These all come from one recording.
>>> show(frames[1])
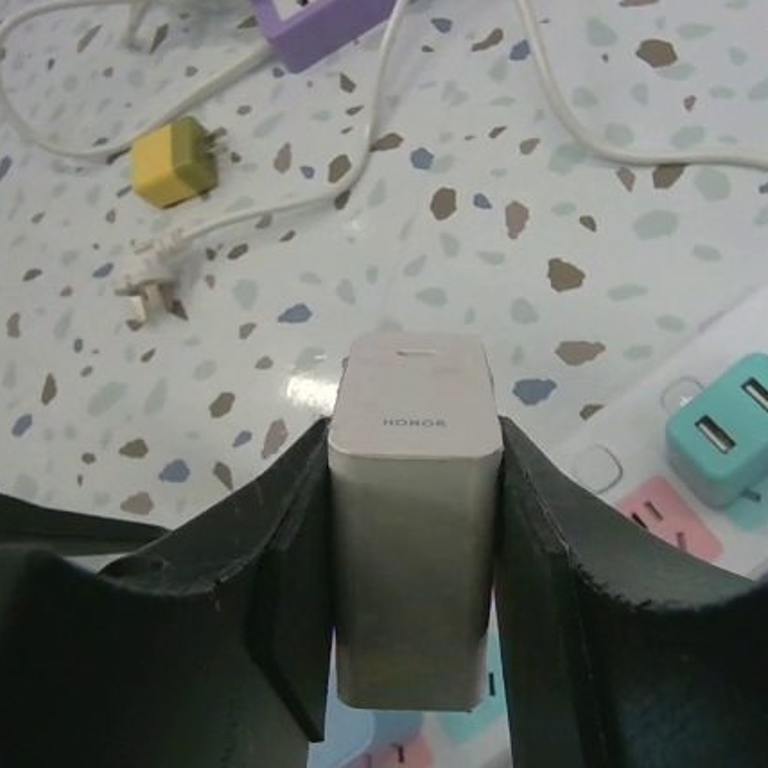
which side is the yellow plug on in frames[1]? left
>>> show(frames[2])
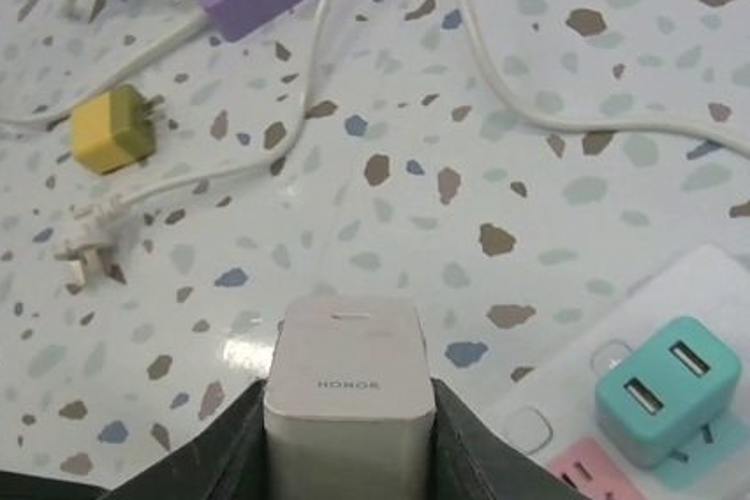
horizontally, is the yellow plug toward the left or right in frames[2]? left
